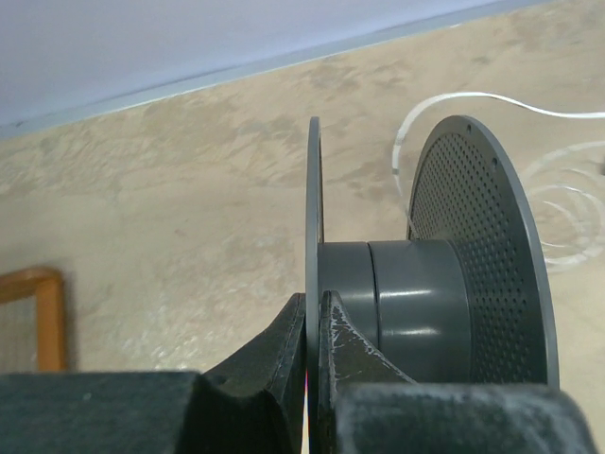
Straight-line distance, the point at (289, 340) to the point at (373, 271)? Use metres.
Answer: 0.086 metres.
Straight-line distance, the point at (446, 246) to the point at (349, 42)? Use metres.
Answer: 0.449 metres.
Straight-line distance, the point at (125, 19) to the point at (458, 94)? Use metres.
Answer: 0.400 metres.
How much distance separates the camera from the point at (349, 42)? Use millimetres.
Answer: 549 millimetres.
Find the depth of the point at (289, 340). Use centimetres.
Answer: 9.6 centimetres.
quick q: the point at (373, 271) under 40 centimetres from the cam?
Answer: Yes.
